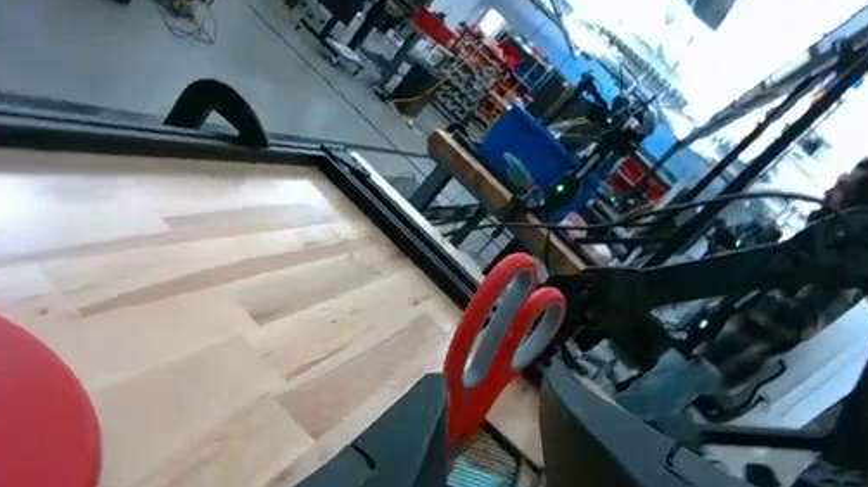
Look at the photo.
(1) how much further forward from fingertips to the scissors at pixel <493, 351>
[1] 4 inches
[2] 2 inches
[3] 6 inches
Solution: [3] 6 inches
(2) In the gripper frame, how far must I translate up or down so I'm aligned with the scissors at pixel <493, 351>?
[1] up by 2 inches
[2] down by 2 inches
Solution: [2] down by 2 inches
